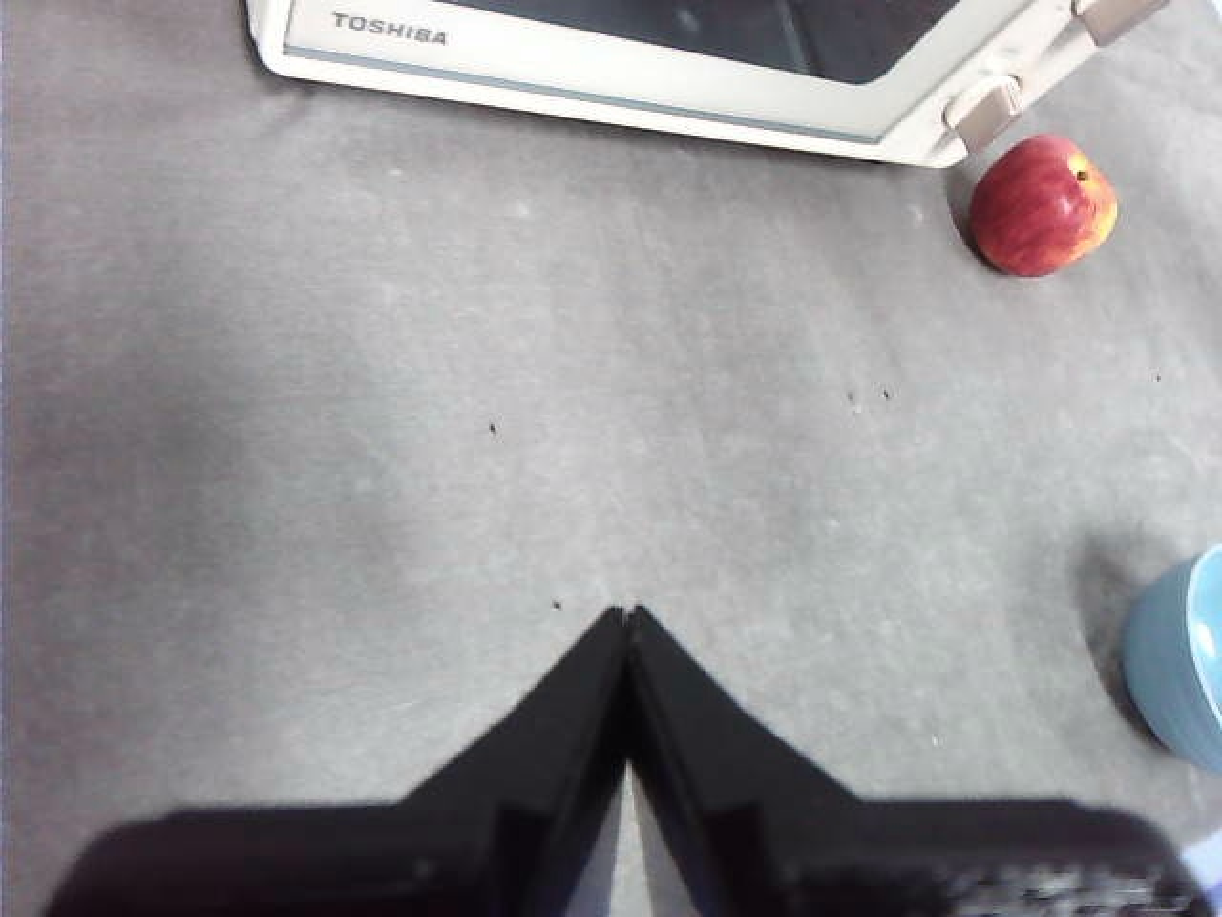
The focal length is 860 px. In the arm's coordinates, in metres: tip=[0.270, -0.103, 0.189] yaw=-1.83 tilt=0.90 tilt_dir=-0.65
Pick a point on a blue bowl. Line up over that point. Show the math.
Blue bowl: pixel (1173, 631)
Going straight down, the gripper lands at: (387, 764)
Gap right in the image: about 0.350 m
Gap up in the image: about 0.071 m
Image right, in the arm's axes = (cos(yaw), sin(yaw)) = (cos(-1.83), sin(-1.83)) = (-0.256, -0.967)
Image up, in the arm's axes = (-sin(yaw), cos(yaw)) = (0.967, -0.256)
Move = gap right * image right + gap up * image up = 0.350 * (-0.256, -0.967) + 0.071 * (0.967, -0.256) = (-0.021, -0.357) m
Goal = tip + move = (0.270, -0.103) + (-0.021, -0.357) = (0.249, -0.460) m
Distance to move = sqrt((-0.021)^2 + (-0.357)^2) = 0.358 m
Lined up before moving (within 0.02 m)? 0.358 >= 0.02, so no
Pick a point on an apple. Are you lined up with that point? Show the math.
Apple: pixel (1041, 214)
Going straight down, the gripper lands at: (387, 764)
Gap right in the image: about 0.312 m
Gap up in the image: about 0.296 m
Image right, in the arm's axes = (cos(yaw), sin(yaw)) = (cos(-1.83), sin(-1.83)) = (-0.256, -0.967)
Image up, in the arm's axes = (-sin(yaw), cos(yaw)) = (0.967, -0.256)
Move = gap right * image right + gap up * image up = 0.312 * (-0.256, -0.967) + 0.296 * (0.967, -0.256) = (0.206, -0.377) m
Goal = tip + move = (0.270, -0.103) + (0.206, -0.377) = (0.476, -0.480) m
Distance to move = sqrt(0.206^2 + (-0.377)^2) = 0.430 m
Lined up (within 0.02 m)? 0.430 >= 0.02, so no
